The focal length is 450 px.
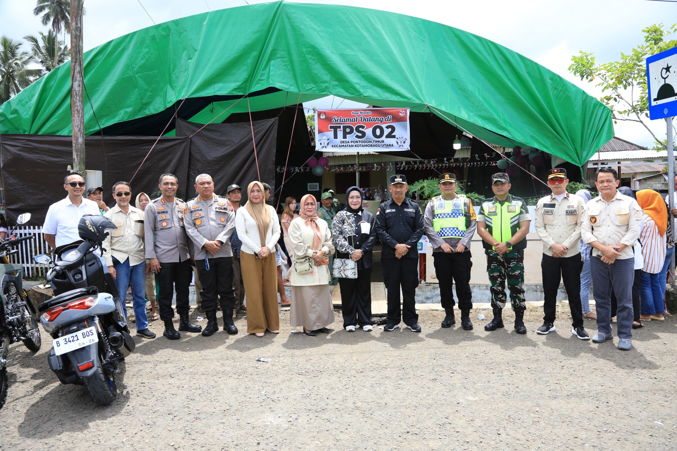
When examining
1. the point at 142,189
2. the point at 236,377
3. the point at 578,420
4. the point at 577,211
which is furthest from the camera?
the point at 142,189

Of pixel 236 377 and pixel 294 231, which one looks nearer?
pixel 236 377

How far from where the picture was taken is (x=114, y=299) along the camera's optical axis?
4266 mm

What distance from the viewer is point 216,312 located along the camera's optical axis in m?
6.50

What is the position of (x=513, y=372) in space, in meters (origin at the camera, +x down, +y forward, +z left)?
(1.30, 3.99, -1.54)

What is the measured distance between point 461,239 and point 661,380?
7.61ft

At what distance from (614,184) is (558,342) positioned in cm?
175

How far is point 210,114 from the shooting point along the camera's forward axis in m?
9.85

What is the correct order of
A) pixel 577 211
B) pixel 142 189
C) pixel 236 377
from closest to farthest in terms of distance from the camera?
pixel 236 377, pixel 577 211, pixel 142 189

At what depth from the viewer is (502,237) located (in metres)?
5.23

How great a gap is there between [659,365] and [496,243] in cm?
187

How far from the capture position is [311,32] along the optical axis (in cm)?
805

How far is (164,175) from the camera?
5328 mm

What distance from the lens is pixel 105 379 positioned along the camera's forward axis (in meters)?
3.48

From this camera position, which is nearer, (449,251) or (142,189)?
(449,251)

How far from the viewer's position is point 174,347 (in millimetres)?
4969

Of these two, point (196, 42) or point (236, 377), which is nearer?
point (236, 377)

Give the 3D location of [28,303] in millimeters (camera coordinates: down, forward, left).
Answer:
(864, 5027, 3436)

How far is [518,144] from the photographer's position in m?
10.3

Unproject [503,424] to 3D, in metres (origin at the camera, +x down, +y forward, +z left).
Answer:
(1.35, 3.08, -1.12)

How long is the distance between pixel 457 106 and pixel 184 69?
498 centimetres

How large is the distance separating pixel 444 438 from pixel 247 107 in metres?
8.28

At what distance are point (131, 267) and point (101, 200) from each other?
1420 millimetres
